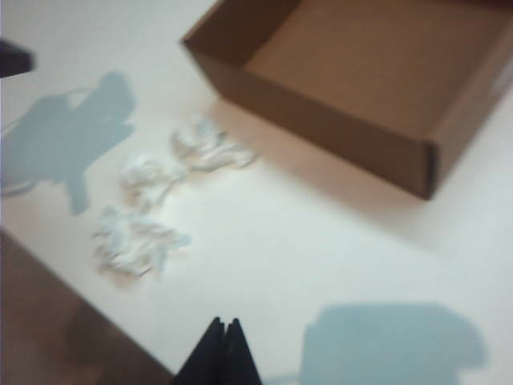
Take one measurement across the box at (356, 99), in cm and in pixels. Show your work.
Physical size ≈ 19.2 cm
Edge pixels: (229, 99), (497, 99)
Size in the image = 497 − 229 = 268 px
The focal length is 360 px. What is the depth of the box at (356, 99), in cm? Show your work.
Depth = focal length × physical size / size in the image = 360 × 19.2 / 268 = 25.8 cm
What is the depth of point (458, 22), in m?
0.272
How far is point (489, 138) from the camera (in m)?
0.226
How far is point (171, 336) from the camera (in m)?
0.241
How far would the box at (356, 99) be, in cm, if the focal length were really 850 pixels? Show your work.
Depth = focal length × physical size / size in the image = 850 × 19.2 / 268 = 60.9 cm
